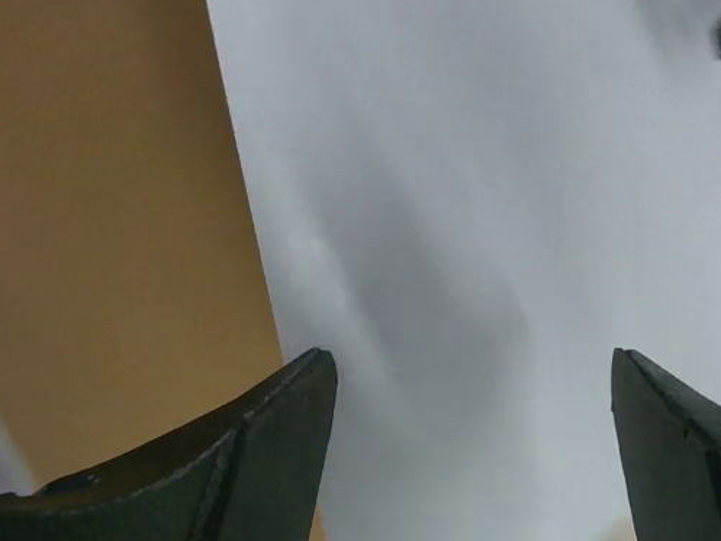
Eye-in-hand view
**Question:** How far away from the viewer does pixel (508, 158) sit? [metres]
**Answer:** 0.279 metres.

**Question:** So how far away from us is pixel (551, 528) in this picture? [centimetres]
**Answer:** 32.6 centimetres.

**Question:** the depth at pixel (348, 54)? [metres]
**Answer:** 0.279 metres.

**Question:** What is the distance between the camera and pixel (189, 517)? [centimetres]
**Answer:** 7.7 centimetres.

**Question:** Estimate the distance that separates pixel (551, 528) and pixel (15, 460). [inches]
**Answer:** 11.5 inches.

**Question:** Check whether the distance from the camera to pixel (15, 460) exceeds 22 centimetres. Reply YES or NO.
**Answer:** YES.

